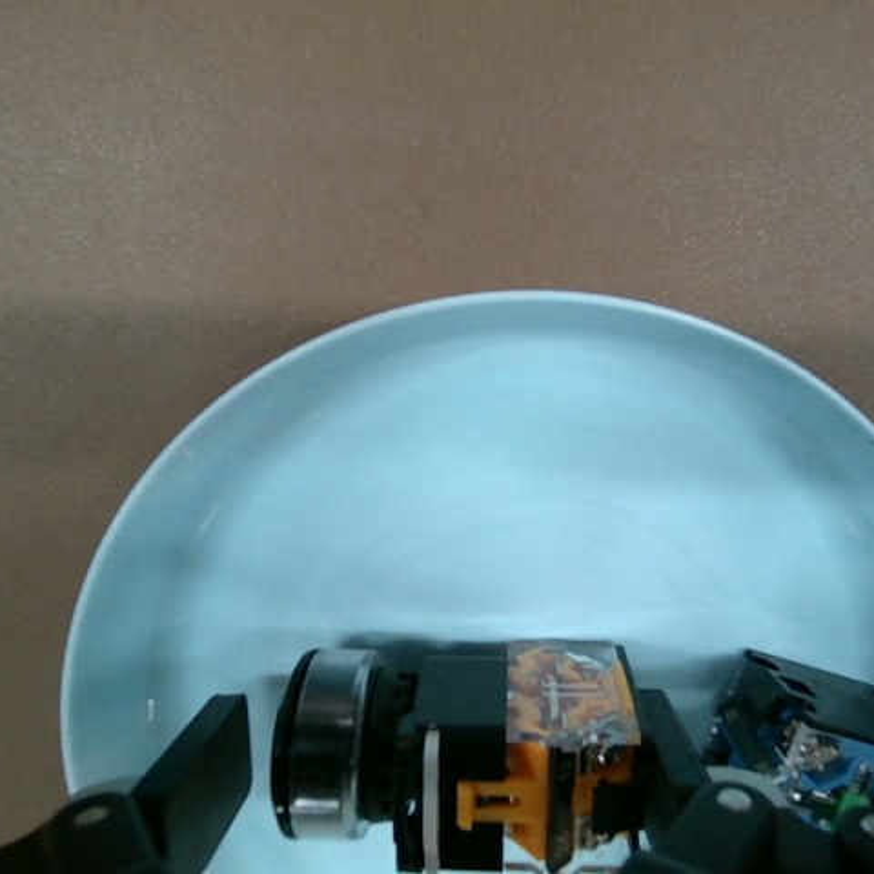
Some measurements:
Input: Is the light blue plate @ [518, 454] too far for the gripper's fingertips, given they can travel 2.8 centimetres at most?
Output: yes
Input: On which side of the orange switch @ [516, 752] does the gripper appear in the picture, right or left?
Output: left
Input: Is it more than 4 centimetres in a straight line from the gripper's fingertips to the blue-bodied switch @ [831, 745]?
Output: yes
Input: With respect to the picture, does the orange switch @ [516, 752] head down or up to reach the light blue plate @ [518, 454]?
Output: up
